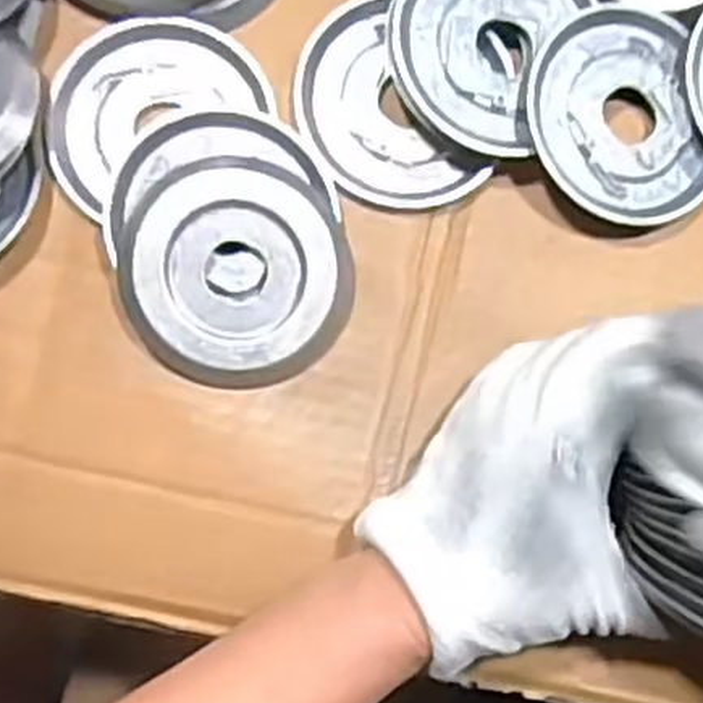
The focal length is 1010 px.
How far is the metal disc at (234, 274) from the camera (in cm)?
38.5
